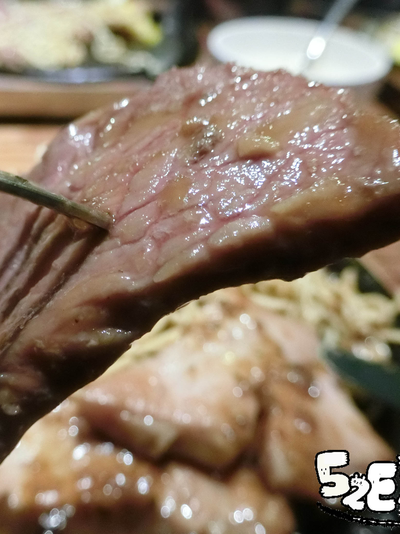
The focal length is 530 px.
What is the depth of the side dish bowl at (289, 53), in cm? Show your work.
Opposite edges: (215, 26), (389, 71)
Actual size ≈ 12.4 cm
Apparent size = sqrt((389 - 215)^2 + (71 - 26)^2) = 180 px
Distance = focal length * actual size / apparent size = 530 * 12.4 / 180 = 36.5 cm
